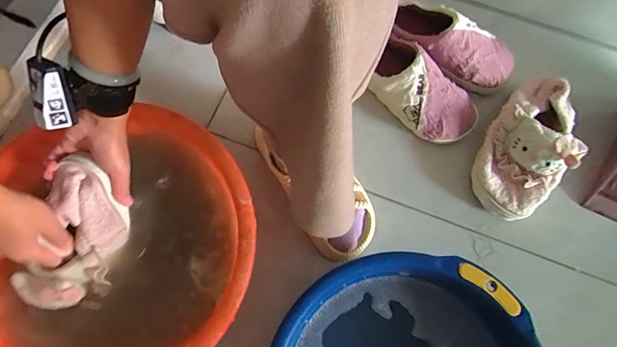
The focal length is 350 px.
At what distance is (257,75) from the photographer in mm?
254

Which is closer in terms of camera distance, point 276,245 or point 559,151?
point 559,151

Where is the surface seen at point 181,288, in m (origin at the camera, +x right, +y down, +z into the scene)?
(-0.167, 0.152, 0.465)

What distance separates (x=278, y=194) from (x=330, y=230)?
412mm

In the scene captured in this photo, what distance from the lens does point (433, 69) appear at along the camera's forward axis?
56.6cm

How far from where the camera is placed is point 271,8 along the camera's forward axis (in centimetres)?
18.6

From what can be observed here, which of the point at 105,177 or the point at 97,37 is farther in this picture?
the point at 105,177

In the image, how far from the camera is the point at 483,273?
0.434 m

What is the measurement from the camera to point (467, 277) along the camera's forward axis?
0.439 metres

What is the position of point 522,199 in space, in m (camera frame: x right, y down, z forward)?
(0.328, 0.040, 0.542)

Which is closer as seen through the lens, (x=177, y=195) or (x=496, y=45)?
(x=177, y=195)

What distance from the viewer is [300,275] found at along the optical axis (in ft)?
2.383

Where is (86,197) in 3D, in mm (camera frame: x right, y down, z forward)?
(-282, 31, 449)

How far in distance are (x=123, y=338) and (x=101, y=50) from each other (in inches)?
13.61

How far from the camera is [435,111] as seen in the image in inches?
22.33

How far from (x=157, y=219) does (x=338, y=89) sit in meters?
0.382

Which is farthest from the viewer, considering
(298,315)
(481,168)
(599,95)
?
(599,95)

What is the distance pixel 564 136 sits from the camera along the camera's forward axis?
0.510 m

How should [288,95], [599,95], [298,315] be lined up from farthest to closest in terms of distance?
[599,95] > [298,315] > [288,95]

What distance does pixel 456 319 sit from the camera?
1.481ft

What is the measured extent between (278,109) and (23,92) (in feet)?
1.951

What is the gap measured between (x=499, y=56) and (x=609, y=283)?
0.407m

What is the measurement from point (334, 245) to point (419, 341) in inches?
6.67
